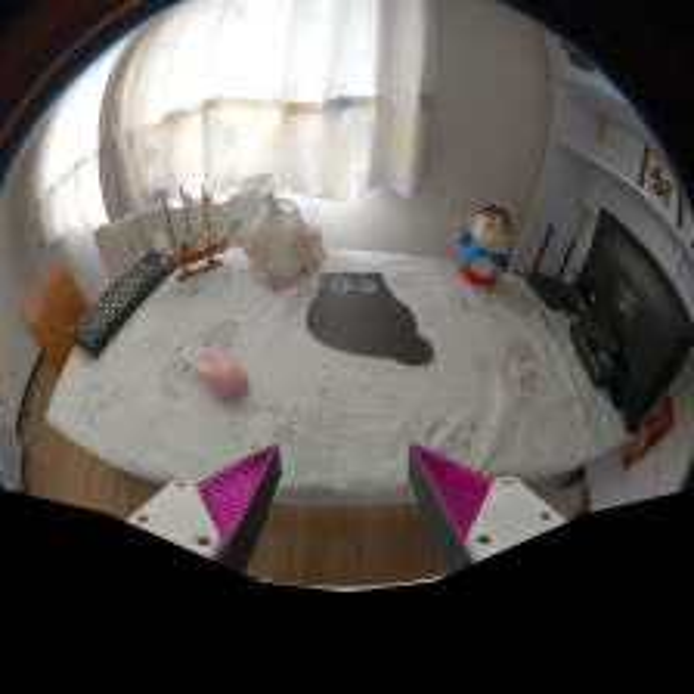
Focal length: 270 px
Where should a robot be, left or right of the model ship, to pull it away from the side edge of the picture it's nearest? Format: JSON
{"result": "right"}
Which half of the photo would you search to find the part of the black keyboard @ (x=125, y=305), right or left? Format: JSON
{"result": "left"}
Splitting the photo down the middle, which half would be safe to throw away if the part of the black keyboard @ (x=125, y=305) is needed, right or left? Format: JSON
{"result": "right"}
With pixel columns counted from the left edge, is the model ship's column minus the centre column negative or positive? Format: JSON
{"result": "negative"}
